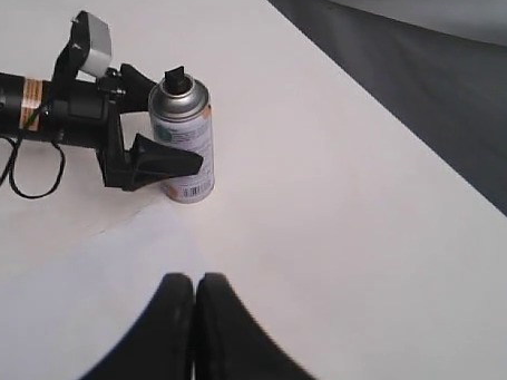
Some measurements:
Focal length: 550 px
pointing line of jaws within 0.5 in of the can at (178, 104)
nope

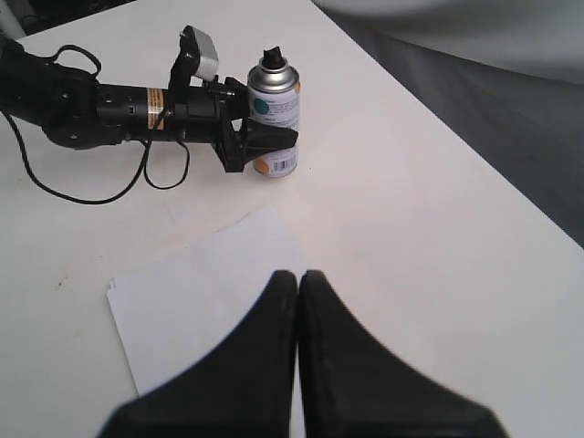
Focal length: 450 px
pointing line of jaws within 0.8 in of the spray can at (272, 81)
nope

